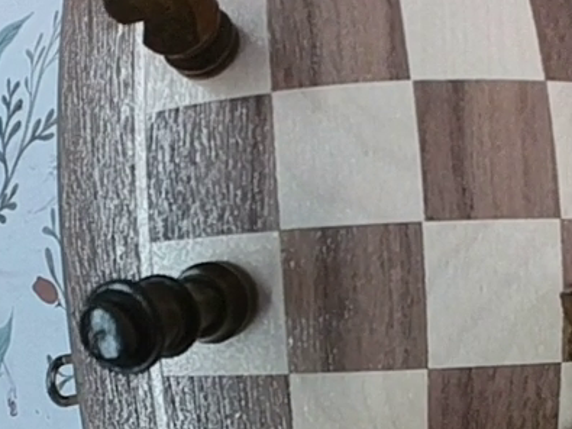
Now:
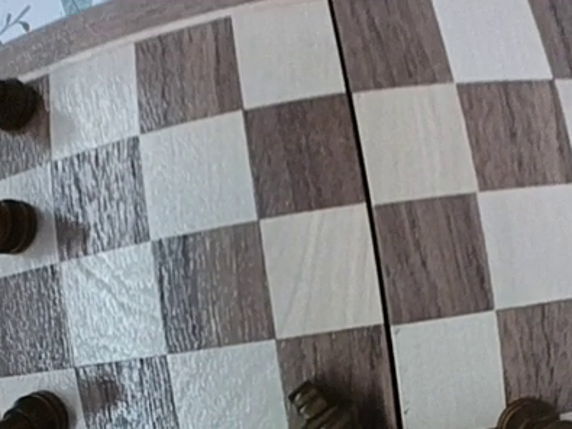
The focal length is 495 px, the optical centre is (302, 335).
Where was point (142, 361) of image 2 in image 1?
[386, 228]
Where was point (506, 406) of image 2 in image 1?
out of view
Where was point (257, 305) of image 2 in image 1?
[541, 175]
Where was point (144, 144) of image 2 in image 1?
out of view
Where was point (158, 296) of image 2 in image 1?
[417, 147]
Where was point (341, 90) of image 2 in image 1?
out of view
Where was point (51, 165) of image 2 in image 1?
out of view
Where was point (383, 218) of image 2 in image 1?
out of view
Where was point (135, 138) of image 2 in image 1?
out of view
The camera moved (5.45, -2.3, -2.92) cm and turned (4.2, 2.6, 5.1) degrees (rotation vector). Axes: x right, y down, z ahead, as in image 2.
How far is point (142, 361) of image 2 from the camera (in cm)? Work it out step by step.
In image 1: (386, 228)
Lens distortion: too large to triangulate
Estimated depth ≈ 12.9 cm
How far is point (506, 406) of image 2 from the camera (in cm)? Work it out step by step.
In image 1: out of view, so can't triangulate
Estimated depth ≈ 12.2 cm
